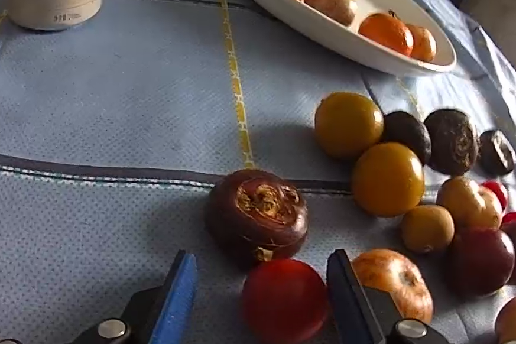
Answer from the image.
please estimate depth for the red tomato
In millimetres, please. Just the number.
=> 110
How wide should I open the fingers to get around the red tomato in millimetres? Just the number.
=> 29
